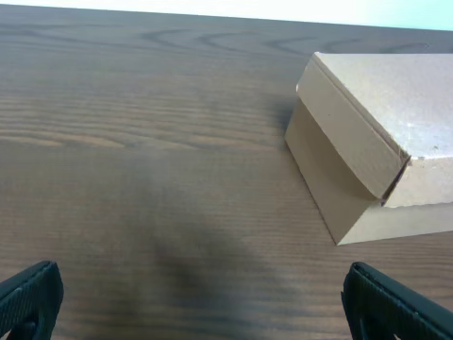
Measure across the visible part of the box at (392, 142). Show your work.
Actual size ≈ 15.8 cm
Edges: (392, 55), (392, 236)
Size in the image = 236 − 55 = 181 px
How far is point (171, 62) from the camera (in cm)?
43.2
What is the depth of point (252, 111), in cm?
36.9
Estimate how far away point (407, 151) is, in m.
0.18
